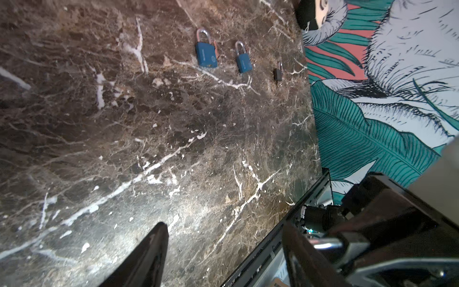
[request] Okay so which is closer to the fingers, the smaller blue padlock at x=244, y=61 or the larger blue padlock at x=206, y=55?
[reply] larger blue padlock
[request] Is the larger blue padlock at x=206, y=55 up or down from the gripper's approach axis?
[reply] up
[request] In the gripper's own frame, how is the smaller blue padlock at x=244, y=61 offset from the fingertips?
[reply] right: 1.9 inches, up: 2.8 inches, forward: 12.7 inches
